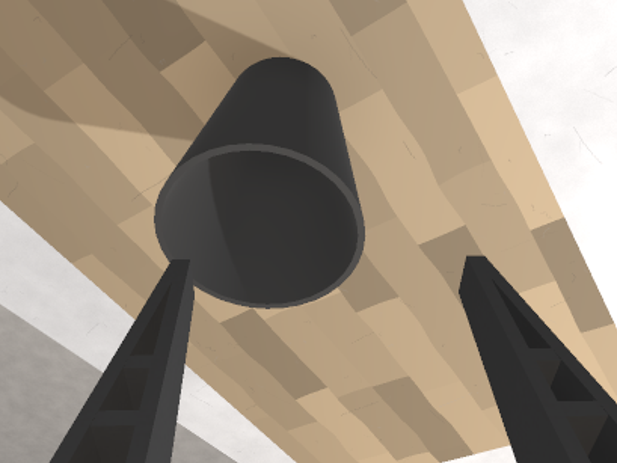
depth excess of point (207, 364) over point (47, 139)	13.1 cm
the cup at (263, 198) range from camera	31.4 cm
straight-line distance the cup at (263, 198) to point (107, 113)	11.0 cm
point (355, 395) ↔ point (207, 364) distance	12.8 cm
